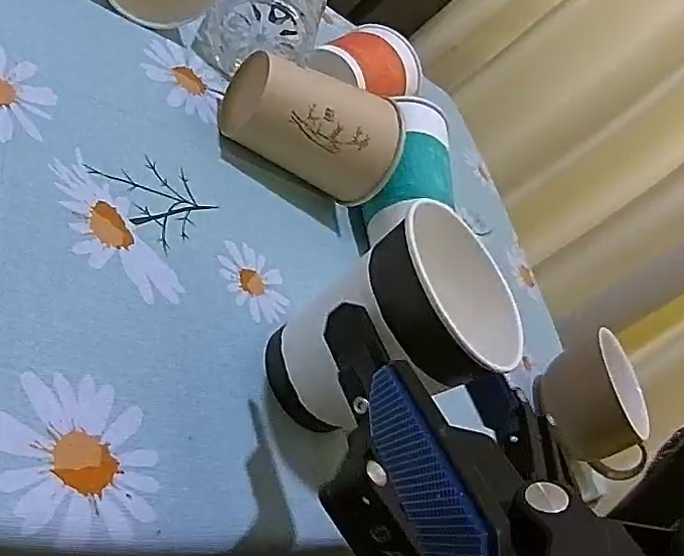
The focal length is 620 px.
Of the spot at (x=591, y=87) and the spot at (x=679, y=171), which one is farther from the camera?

the spot at (x=591, y=87)

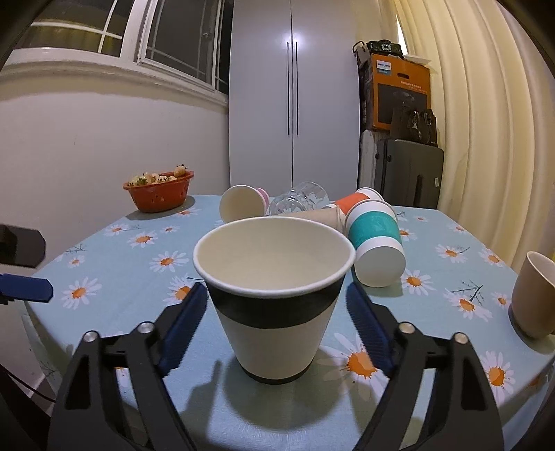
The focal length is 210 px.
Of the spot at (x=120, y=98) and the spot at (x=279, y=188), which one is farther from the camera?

the spot at (x=279, y=188)

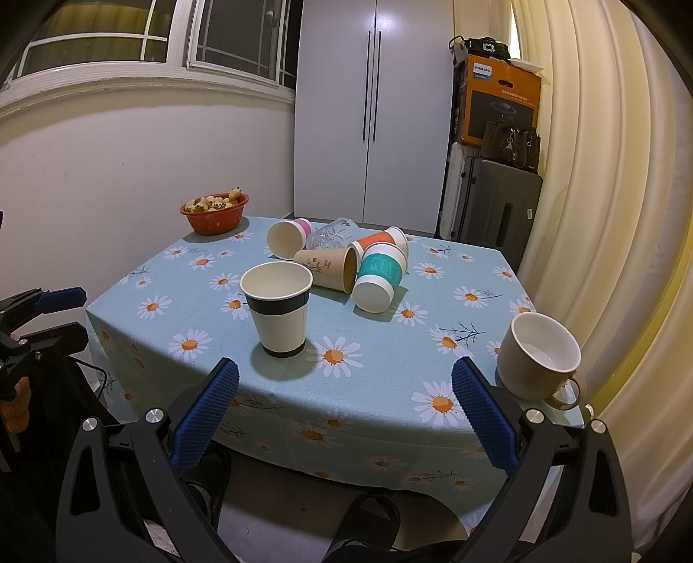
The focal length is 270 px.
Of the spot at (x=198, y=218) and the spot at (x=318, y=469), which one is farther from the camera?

the spot at (x=198, y=218)

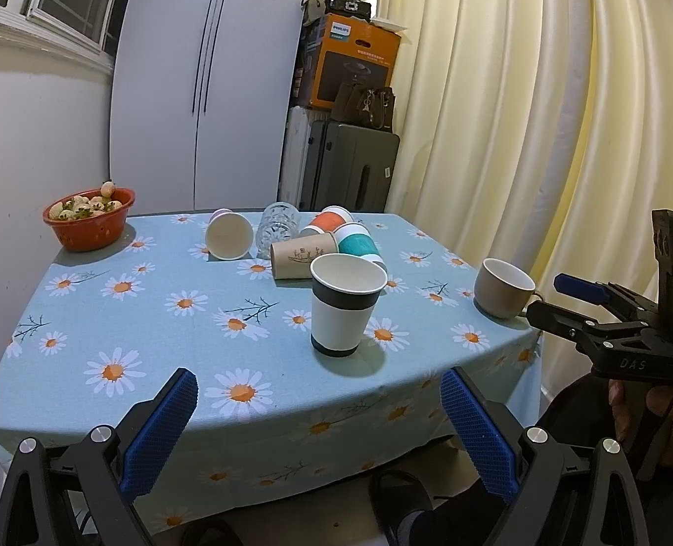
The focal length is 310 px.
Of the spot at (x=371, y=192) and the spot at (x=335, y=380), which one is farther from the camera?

the spot at (x=371, y=192)

